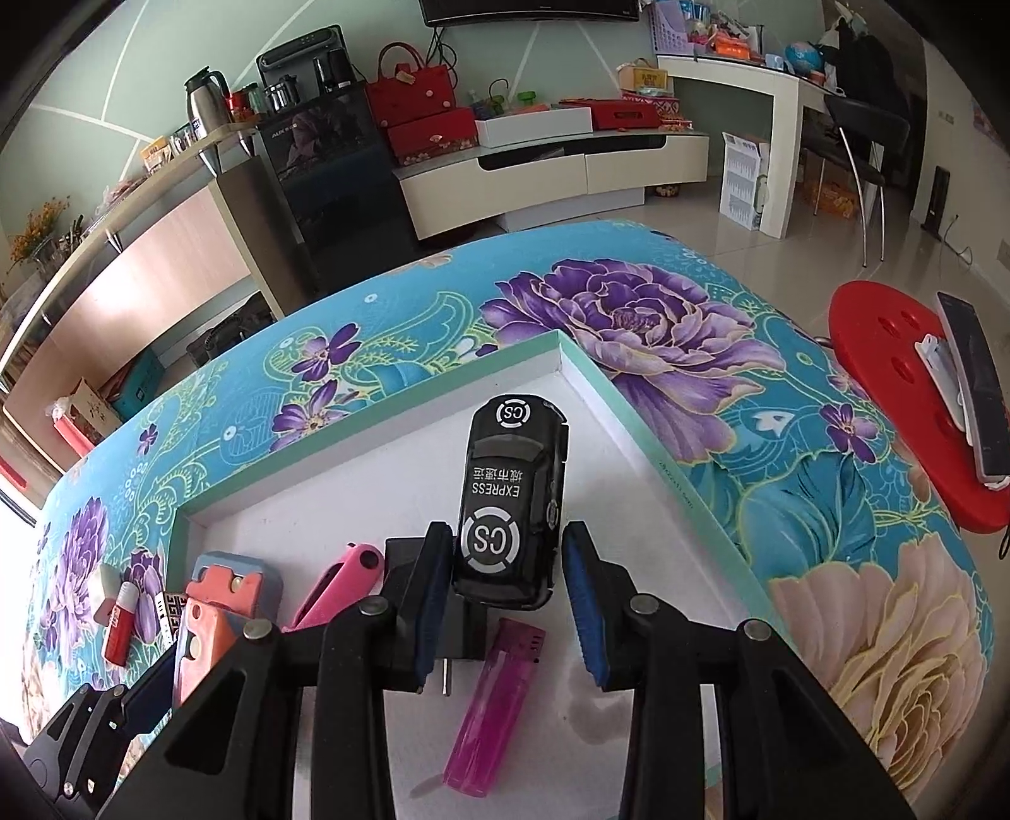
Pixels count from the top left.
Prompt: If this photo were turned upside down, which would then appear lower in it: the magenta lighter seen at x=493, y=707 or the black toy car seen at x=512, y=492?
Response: The black toy car

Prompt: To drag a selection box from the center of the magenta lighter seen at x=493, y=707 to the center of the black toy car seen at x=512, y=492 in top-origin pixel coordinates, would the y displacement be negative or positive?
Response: Negative

